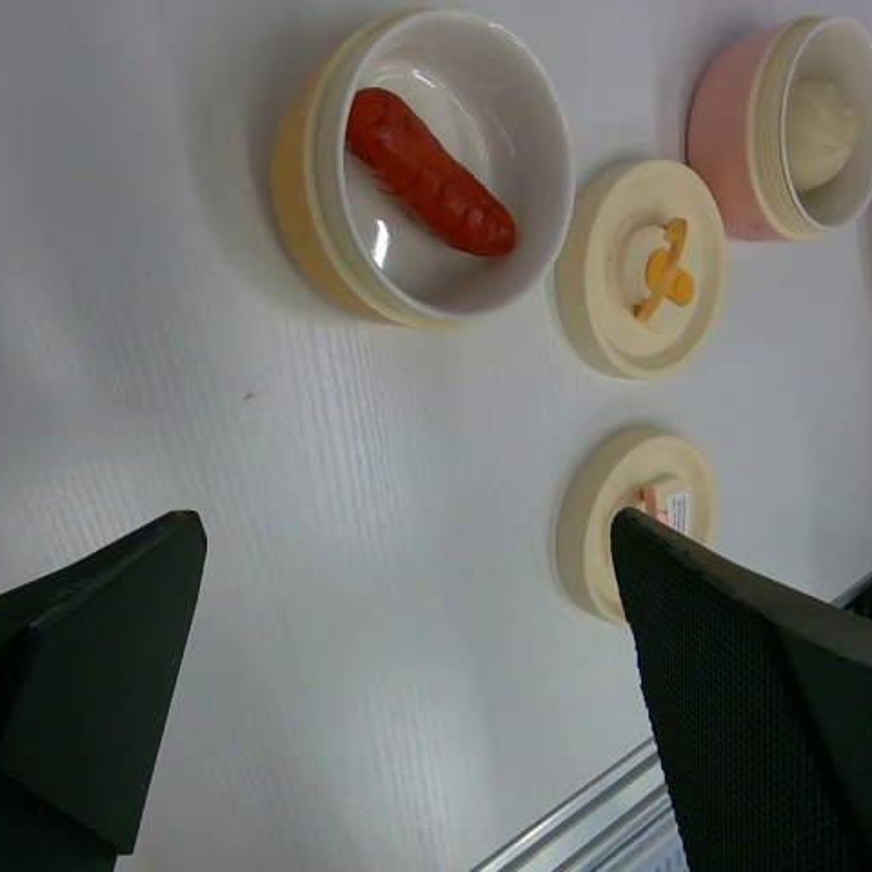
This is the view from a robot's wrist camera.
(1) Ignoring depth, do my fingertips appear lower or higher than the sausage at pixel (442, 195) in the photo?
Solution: The fingertips are lower in the photo.
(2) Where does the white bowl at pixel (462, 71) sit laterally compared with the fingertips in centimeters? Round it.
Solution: It's 2 cm right.
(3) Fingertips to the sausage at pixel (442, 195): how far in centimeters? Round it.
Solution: Something like 16 cm.
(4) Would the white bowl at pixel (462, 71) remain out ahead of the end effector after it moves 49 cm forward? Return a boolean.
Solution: False
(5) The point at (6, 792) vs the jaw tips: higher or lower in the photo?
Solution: The point at (6, 792) is lower in the photo.
